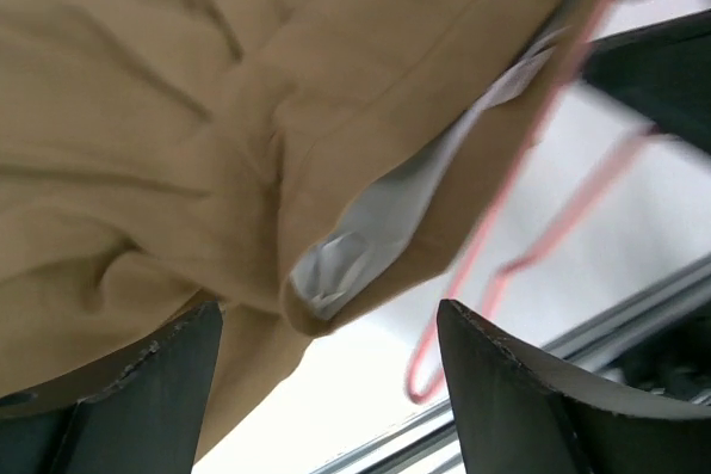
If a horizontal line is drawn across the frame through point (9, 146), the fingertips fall below it.
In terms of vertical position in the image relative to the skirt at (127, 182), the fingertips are further down.
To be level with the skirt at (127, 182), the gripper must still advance 137 millimetres.
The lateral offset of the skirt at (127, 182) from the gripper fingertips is 125 millimetres left.
